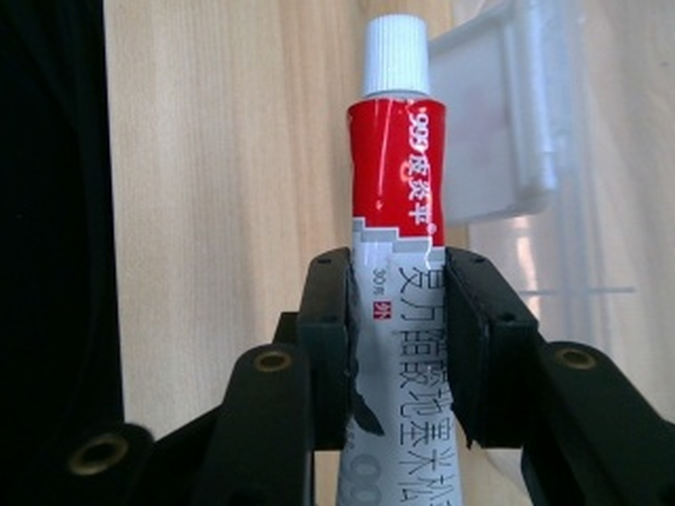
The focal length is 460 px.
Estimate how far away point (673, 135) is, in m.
0.241
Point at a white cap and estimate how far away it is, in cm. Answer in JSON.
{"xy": [395, 72], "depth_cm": 9.5}
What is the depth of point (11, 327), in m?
0.213
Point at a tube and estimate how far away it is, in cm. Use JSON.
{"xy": [399, 469], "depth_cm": 9.1}
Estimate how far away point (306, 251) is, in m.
0.220
